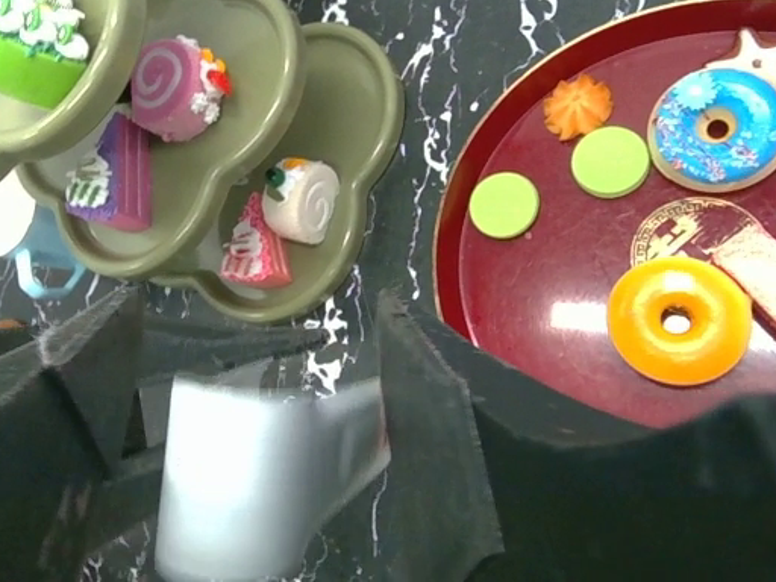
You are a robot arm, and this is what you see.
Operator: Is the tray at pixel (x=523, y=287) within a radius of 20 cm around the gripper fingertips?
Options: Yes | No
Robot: No
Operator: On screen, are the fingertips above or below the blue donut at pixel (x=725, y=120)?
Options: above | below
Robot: below
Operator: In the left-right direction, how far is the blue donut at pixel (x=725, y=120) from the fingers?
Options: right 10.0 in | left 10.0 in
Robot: right 10.0 in
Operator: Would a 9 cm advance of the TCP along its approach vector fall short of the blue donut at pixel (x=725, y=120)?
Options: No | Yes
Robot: Yes
